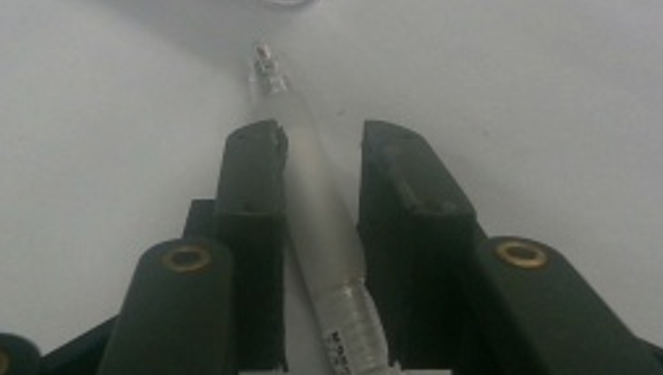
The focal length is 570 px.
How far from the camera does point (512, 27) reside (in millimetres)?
136

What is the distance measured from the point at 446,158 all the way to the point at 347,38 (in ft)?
0.117

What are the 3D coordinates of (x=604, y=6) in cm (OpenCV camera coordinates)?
(6.5, -4.3, 14.1)

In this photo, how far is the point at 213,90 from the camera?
12.0cm

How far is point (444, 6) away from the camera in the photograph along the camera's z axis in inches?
5.35

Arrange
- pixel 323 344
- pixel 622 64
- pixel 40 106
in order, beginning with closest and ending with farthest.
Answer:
pixel 323 344 → pixel 40 106 → pixel 622 64

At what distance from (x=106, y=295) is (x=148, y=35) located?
0.192 feet

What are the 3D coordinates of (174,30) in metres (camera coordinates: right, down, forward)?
(-0.036, -0.036, 0.125)

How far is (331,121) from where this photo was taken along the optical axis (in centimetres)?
12.0

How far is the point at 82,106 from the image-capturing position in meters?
0.115

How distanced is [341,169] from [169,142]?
0.120 feet

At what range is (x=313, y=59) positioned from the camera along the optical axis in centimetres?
12.6

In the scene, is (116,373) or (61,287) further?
(61,287)

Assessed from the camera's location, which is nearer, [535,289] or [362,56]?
[535,289]

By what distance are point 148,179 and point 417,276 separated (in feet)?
0.196

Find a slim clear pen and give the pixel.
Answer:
[331, 255]

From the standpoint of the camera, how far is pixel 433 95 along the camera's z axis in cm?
12.6

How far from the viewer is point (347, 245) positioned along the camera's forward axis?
0.315 ft
